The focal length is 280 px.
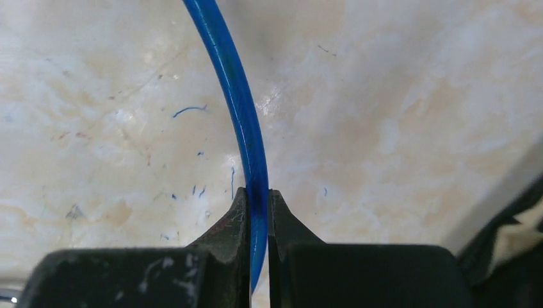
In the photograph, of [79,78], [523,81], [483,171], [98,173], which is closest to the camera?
[79,78]

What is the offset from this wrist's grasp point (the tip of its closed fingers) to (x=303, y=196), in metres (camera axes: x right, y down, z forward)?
(0.027, 0.008, 0.048)

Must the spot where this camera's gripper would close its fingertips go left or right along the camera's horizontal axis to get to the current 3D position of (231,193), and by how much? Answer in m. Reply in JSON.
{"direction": "left", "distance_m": 0.023}

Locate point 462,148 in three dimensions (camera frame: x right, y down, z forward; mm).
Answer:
(141, -5, 203)

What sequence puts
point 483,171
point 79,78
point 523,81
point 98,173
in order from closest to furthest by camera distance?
point 79,78 → point 98,173 → point 523,81 → point 483,171

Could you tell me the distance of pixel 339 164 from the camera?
191 millimetres

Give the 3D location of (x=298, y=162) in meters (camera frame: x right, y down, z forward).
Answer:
(0.017, 0.004, 0.185)

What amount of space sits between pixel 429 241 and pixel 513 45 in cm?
15.9

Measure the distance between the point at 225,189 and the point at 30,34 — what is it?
0.421ft

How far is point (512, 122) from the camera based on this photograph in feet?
0.66

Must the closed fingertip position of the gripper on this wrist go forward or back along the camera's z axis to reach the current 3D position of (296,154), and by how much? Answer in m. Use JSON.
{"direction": "forward", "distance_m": 0.033}

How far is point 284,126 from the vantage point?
0.17 metres

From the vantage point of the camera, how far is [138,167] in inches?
6.62

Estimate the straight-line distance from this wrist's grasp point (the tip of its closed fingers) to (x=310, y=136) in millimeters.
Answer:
53

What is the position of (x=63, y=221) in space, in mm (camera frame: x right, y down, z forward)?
(-133, 41, 175)

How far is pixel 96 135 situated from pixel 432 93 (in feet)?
0.68

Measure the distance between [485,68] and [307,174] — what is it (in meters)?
0.14

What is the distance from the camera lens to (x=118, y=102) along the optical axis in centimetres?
15.1

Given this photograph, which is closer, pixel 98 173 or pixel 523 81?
pixel 98 173

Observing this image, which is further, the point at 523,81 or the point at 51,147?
the point at 523,81

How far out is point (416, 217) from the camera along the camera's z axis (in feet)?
0.73

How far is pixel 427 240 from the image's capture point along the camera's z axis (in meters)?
0.24

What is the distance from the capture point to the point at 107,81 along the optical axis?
0.14 metres

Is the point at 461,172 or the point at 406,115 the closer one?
the point at 406,115

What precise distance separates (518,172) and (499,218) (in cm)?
4.2

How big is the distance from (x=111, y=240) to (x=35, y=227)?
1.75 inches

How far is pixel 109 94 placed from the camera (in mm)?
148
